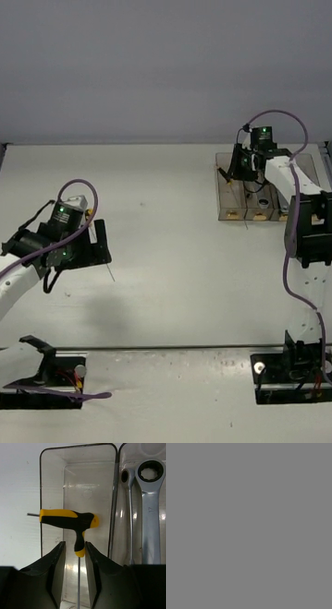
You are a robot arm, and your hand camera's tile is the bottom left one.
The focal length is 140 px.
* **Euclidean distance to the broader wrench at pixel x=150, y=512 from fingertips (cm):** 9
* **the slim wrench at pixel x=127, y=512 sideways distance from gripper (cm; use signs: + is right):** 7
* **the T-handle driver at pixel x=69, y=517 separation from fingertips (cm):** 3
